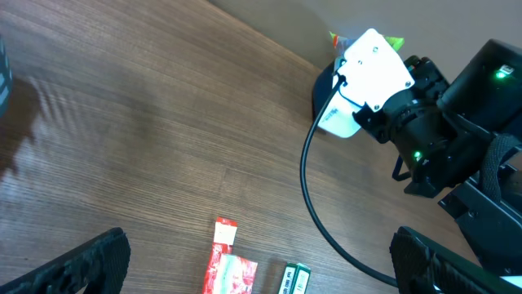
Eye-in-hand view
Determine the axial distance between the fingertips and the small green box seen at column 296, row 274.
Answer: Depth-wise, along the approach, the small green box seen at column 296, row 274 lies in front of the fingers by 18.1 cm.
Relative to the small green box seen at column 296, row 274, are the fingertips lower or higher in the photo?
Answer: The fingertips are higher in the photo.
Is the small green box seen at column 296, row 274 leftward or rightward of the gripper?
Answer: To bring the tool in line with the small green box seen at column 296, row 274, nudge it right.
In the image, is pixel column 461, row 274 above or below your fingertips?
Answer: Pixel column 461, row 274 appears below the fingertips in the image.
